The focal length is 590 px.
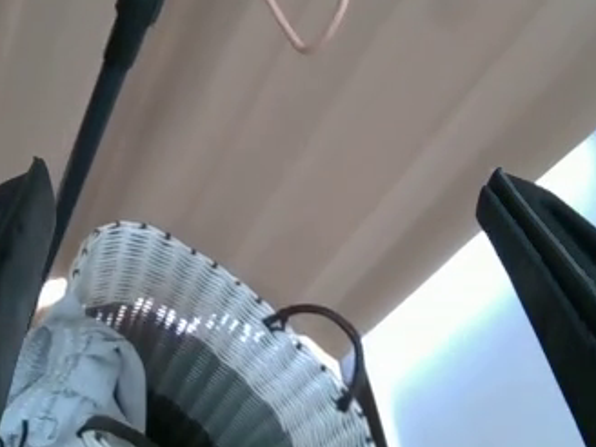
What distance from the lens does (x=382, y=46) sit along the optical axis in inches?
34.92

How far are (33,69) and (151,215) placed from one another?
34.1cm

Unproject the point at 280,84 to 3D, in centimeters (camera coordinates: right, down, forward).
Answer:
(-2.9, -21.1, 89.8)

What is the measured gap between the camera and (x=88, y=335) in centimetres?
51.6

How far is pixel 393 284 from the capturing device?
4.260ft

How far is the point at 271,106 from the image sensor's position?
3.034 ft

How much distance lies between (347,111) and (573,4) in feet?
1.154

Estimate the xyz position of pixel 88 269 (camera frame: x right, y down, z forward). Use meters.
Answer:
(-0.273, 0.061, 0.737)

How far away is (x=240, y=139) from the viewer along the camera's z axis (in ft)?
3.156

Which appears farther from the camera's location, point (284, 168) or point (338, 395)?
point (284, 168)

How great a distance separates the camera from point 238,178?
1.024 m

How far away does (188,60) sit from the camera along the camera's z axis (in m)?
0.830

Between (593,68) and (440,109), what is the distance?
226 millimetres

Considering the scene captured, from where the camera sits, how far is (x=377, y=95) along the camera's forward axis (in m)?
0.953

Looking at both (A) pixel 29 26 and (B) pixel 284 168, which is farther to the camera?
(B) pixel 284 168

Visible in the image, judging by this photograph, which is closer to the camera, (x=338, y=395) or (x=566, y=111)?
(x=338, y=395)

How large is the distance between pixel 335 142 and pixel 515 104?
0.291m

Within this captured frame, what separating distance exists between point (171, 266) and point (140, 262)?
0.045 meters

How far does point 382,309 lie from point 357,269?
0.524ft

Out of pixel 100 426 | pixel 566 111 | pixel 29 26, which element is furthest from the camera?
pixel 566 111

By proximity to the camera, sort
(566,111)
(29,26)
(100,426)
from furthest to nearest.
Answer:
(566,111)
(29,26)
(100,426)

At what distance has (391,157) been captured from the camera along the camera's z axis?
1044mm

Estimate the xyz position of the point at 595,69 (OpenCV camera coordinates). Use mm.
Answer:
(447, -234, 947)
